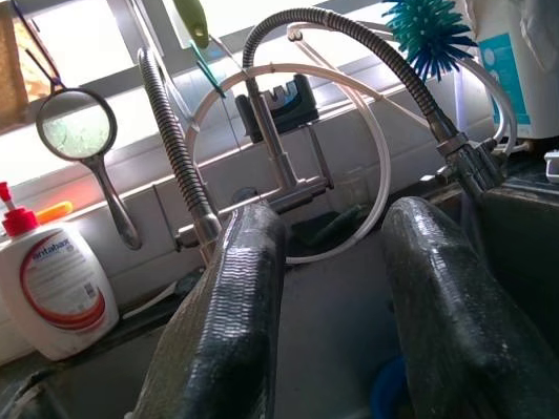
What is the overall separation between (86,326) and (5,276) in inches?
3.49

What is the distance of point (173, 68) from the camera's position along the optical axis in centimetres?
47.9

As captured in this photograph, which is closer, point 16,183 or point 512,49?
point 512,49

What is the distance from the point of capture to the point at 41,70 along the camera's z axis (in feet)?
1.507

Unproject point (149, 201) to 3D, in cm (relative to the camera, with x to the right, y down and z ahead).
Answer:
(-14.9, -1.0, 49.3)

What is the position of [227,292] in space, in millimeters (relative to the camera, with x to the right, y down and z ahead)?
(-8, 13, 64)

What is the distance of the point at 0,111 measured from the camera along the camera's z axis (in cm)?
44.8

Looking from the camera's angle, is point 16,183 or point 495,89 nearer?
point 495,89

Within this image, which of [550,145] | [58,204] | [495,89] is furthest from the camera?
[58,204]

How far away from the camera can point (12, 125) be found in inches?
17.83

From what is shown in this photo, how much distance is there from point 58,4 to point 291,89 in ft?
0.867

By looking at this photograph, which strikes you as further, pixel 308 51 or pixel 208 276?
pixel 308 51

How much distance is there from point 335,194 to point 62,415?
363mm

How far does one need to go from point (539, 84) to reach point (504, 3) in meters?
0.085

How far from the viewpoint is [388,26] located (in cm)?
34.9

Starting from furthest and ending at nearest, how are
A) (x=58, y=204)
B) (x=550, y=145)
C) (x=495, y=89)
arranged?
(x=58, y=204) > (x=550, y=145) > (x=495, y=89)

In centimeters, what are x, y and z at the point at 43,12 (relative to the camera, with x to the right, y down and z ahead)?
(-25.0, -21.0, 45.4)

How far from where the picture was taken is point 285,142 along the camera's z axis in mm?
486

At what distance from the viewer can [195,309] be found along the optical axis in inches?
2.52

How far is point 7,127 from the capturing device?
45.2 cm

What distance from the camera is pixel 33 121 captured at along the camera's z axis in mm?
460

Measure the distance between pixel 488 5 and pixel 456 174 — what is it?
21.4 centimetres

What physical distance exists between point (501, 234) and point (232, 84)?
0.327 m
